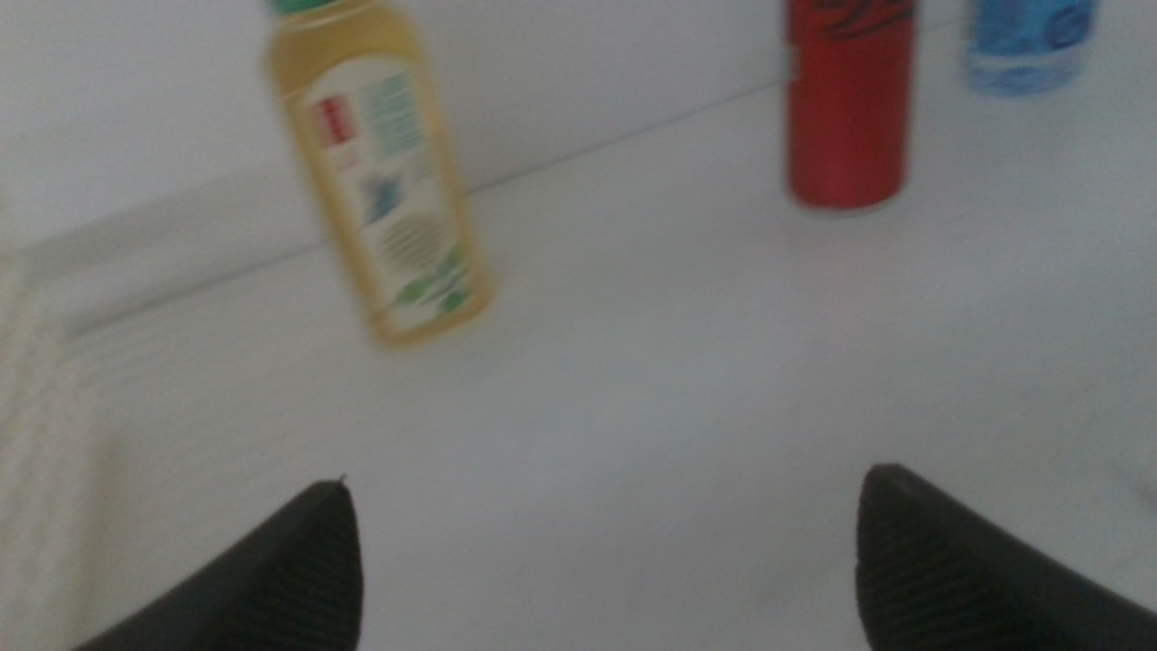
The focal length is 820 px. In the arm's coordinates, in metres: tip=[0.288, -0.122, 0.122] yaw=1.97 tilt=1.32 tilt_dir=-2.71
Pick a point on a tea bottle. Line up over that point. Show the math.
Tea bottle: pixel (376, 172)
Where the gripper would land: below the picture
Offset right in the picture ≈ -0.092 m
Offset up in the picture ≈ 0.233 m
Picture right, in the arm's axes = (cos(yaw), sin(yaw)) = (cos(1.97), sin(1.97)) = (-0.389, 0.921)
Picture up, in the arm's axes = (-sin(yaw), cos(yaw)) = (-0.921, -0.389)
Move = offset right × picture right + offset up × picture up = -0.092 × (-0.389, 0.921) + 0.233 × (-0.921, -0.389) = (-0.179, -0.175) m
New position = tip + move = (0.288, -0.122) + (-0.179, -0.175) = (0.109, -0.297) m
Length of the move = √((-0.179)² + (-0.175)²) = 0.250 m
Lined up before moving (within 0.02 m)? 0.250 ≥ 0.02, so no
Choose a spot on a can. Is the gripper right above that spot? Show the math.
Can: pixel (846, 100)
Where the gripper would land: below the picture
Offset right in the picture ≈ 0.104 m
Offset up in the picture ≈ 0.258 m
Picture right, in the arm's axes = (cos(yaw), sin(yaw)) = (cos(1.97), sin(1.97)) = (-0.389, 0.921)
Picture up, in the arm's axes = (-sin(yaw), cos(yaw)) = (-0.921, -0.389)
Move = offset right × picture right + offset up × picture up = 0.104 × (-0.389, 0.921) + 0.258 × (-0.921, -0.389) = (-0.278, -0.005) m
New position = tip + move = (0.288, -0.122) + (-0.278, -0.005) = (0.010, -0.127) m
Length of the move = √((-0.278)² + (-0.005)²) = 0.278 m
Lined up (within 0.02 m)? 0.278 ≥ 0.02, so no
